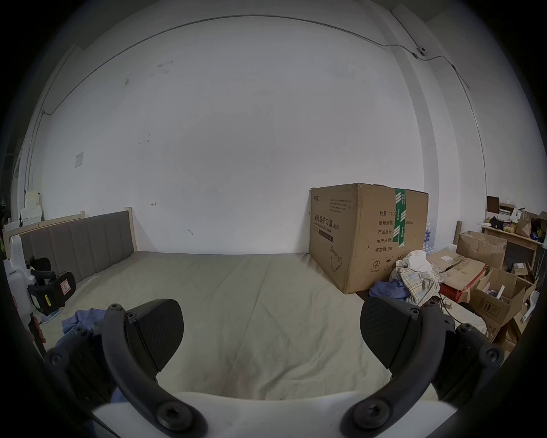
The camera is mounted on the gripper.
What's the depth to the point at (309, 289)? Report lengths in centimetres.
71 cm or so.
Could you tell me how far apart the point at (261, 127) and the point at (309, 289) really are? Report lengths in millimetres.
That's roughly 1116 mm.
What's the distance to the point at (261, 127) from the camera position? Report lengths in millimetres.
1088 mm from the camera.
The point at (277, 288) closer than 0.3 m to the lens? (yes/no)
No.
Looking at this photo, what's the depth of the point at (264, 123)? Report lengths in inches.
Depth: 43 in.
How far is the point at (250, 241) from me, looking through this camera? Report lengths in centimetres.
120 cm.
